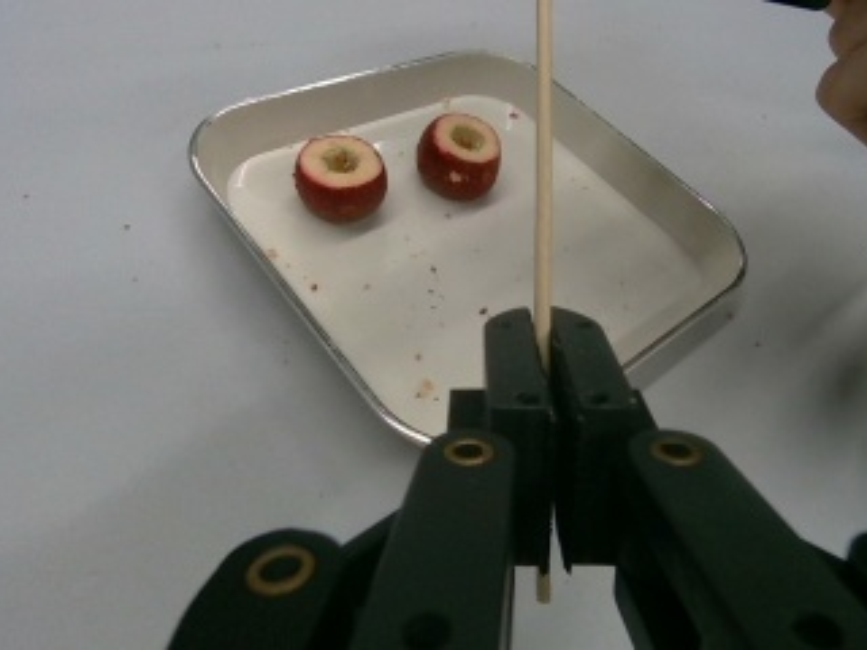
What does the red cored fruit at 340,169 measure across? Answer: approx. 2.8 centimetres
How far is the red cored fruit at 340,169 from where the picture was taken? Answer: approx. 19.3 centimetres
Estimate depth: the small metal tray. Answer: approx. 18.6 centimetres
